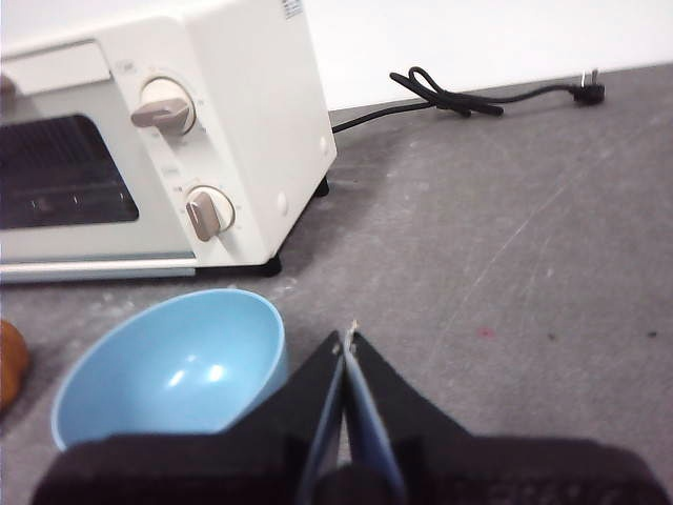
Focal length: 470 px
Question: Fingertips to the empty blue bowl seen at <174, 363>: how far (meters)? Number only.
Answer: 0.205

